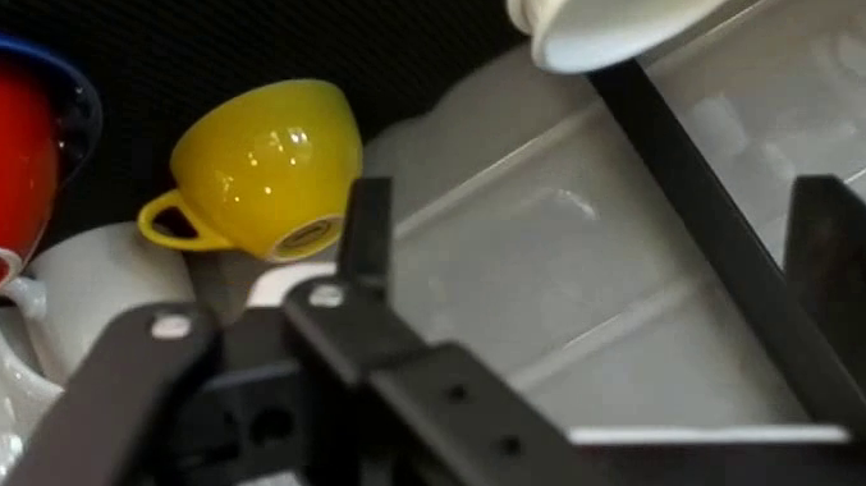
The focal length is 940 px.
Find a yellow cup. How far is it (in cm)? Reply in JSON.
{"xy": [267, 156], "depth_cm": 44.2}
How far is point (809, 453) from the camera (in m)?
0.094
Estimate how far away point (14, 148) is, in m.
0.311
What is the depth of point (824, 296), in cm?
15.1
